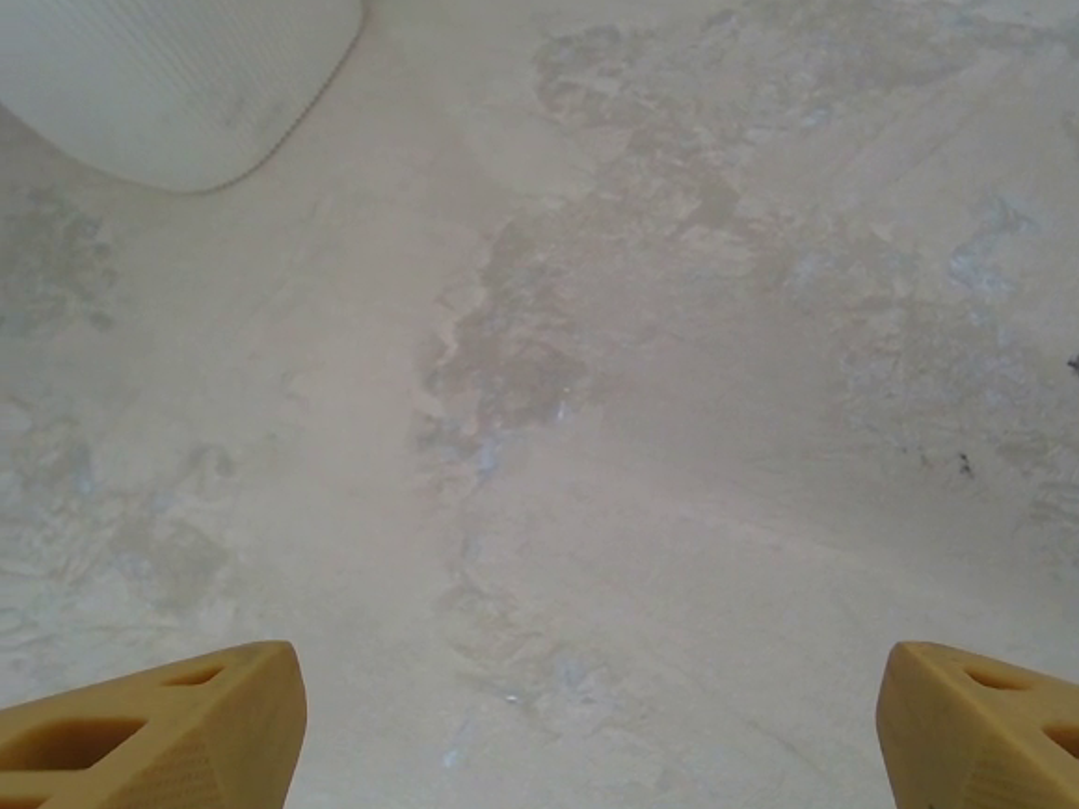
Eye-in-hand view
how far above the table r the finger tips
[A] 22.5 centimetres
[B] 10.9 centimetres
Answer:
A
